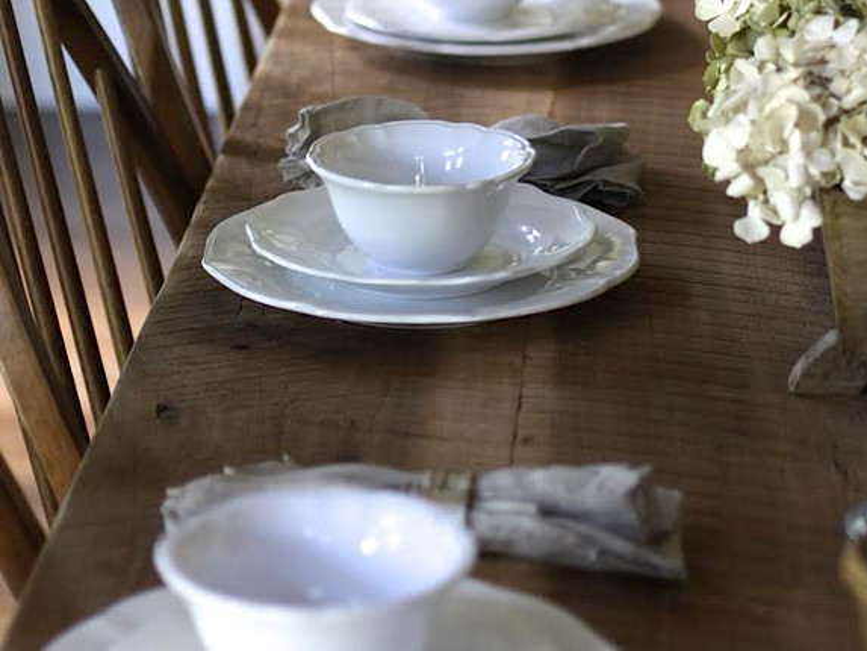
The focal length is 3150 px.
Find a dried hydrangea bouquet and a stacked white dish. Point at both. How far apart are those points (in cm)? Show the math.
Dried hydrangea bouquet: pixel (829, 43), depth ≈ 190.4 cm
Stacked white dish: pixel (471, 292), depth ≈ 203.2 cm
Gap across the image ≈ 27.4 cm
Depth gap = 203.2 - 190.4 = 12.8 cm
Straight-line distance = sqrt(gap across the image^2 + depth gap^2) = sqrt(27.4^2 + 12.8^2) = 30.2 cm
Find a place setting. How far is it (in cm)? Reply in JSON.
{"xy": [430, 220], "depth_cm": 199.3}
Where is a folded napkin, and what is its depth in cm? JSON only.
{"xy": [503, 506], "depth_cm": 175.2}
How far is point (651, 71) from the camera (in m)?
2.61
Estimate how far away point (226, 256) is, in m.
2.08
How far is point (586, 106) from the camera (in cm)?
249.3
